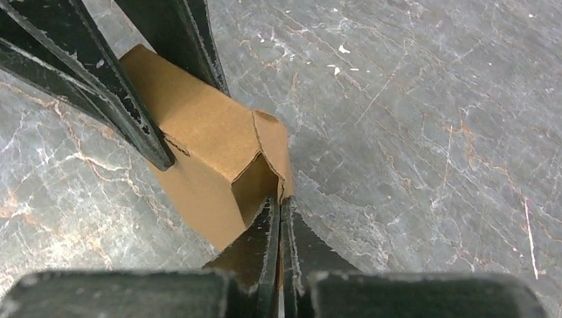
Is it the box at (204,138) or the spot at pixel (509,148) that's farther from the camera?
the spot at pixel (509,148)

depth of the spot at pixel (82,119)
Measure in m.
about 0.288 m

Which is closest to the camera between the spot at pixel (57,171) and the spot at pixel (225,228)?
the spot at pixel (225,228)

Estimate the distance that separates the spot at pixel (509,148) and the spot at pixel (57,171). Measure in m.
about 0.379 m

